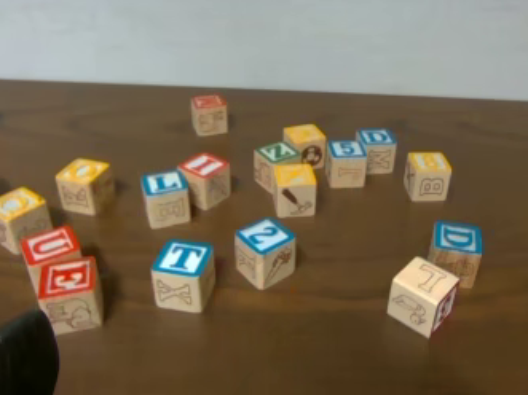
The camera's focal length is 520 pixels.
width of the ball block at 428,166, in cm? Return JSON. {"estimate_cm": 3.8}
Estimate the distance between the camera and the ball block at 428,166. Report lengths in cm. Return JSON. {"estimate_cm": 42.4}
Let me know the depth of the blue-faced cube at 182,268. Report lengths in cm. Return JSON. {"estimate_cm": 30.7}
